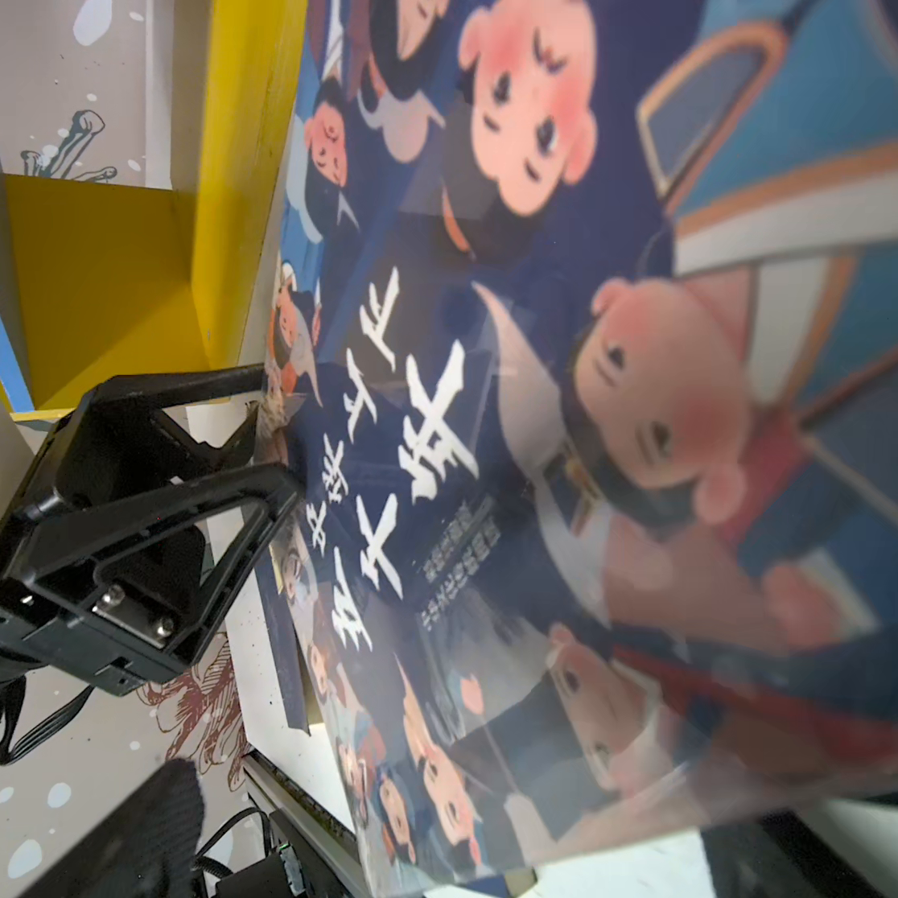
To line up with the cartoon-cover book, the gripper must shift right.
From where the picture was taken, the cartoon-cover book is about 6.1 centimeters away.
To line the gripper up with the cartoon-cover book in its own frame, it must move 6.7 centimeters up.
